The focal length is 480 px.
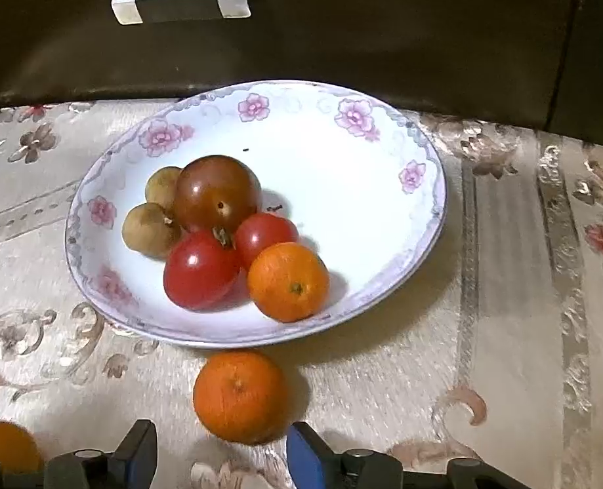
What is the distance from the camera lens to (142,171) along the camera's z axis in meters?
0.264

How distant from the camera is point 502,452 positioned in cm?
16.1

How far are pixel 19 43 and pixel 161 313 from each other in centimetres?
27.8

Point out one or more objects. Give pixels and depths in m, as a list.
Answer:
- plate (352, 160): 0.264 m

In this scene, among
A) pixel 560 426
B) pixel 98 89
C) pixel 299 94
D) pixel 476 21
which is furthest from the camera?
pixel 98 89

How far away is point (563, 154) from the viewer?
0.266 m

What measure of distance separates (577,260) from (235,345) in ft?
0.581

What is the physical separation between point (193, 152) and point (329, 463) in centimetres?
22.2

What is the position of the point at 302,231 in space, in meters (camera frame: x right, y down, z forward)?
(0.001, -0.006, 0.238)

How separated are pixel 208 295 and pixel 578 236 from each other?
193 mm

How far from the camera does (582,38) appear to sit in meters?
0.225

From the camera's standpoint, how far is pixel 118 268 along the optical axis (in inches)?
8.52

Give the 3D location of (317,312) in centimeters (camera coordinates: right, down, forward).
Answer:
(0.6, 2.7, 19.3)

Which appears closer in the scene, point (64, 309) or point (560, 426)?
point (560, 426)

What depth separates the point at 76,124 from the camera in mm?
328

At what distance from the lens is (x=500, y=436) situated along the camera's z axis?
166 mm

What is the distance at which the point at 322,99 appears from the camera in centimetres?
27.7

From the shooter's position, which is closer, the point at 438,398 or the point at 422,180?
the point at 438,398
